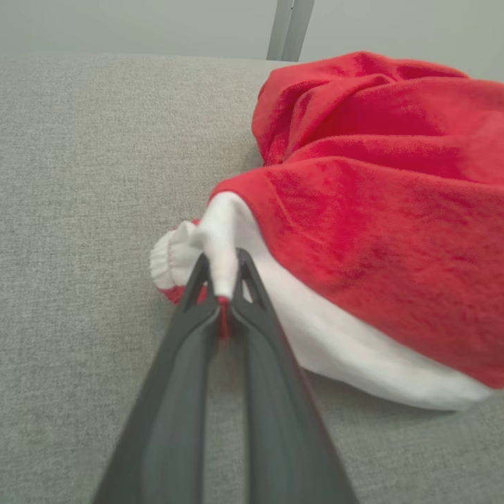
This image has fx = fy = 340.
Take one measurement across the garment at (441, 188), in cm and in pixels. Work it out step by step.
True size ≈ 12.7 cm
Edge pixels: (342, 380), (496, 82)
Size in pixels = √((496 - 342)² + (380 - 82)²) = 335 px
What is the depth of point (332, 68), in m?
0.183
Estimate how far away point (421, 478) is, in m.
0.134
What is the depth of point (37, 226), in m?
0.180
